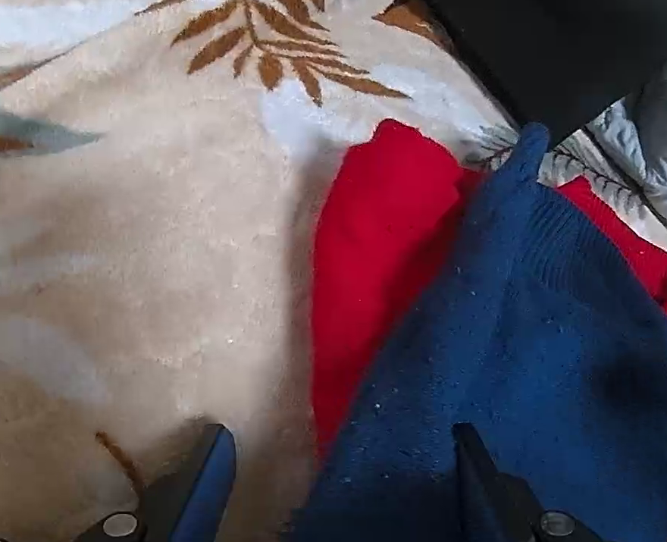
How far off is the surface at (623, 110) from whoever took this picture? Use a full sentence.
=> The distance from the camera to the surface at (623, 110) comes out to 0.309 metres.
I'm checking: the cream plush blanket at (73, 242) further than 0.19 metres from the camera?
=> No
